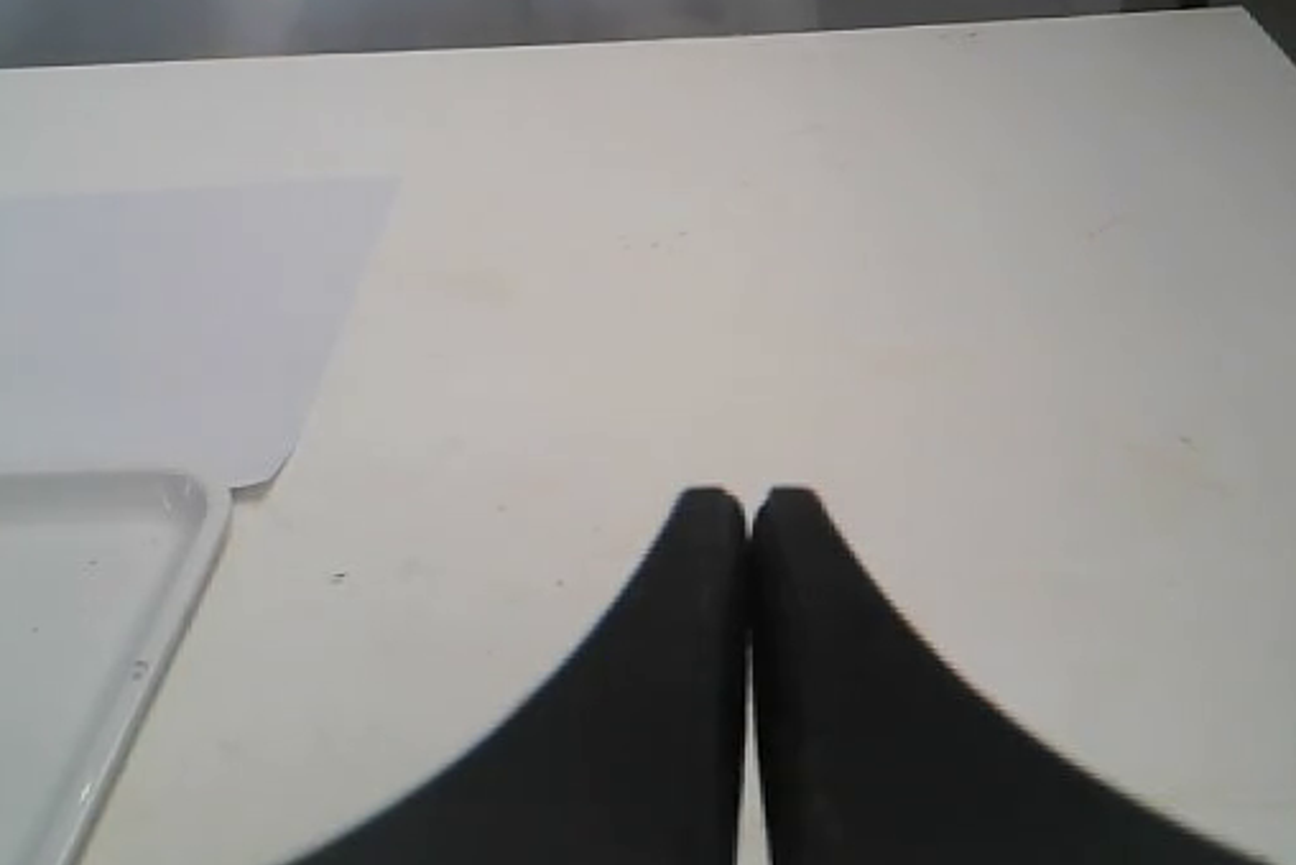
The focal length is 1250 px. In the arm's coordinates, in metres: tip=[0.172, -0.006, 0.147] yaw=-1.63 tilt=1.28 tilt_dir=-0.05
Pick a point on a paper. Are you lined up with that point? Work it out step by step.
Paper: pixel (121, 315)
Where the gripper would land if it went straight down: below the image
Error right in the image ≈ -0.237 m
Error up in the image ≈ 0.308 m
Image right, in the arm's axes = (cos(yaw), sin(yaw)) = (cos(-1.63), sin(-1.63)) = (-0.059, -0.998)
Image up, in the arm's axes = (-sin(yaw), cos(yaw)) = (0.998, -0.059)
Move = error right × image right + error up × image up = -0.237 × (-0.059, -0.998) + 0.308 × (0.998, -0.059) = (0.321, 0.218) m
New position = tip + move = (0.172, -0.006) + (0.321, 0.218) = (0.493, 0.212) m
Distance to move = √(0.321² + 0.218²) = 0.388 m
Lined up (within 0.02 m)? 0.388 ≥ 0.02, so no
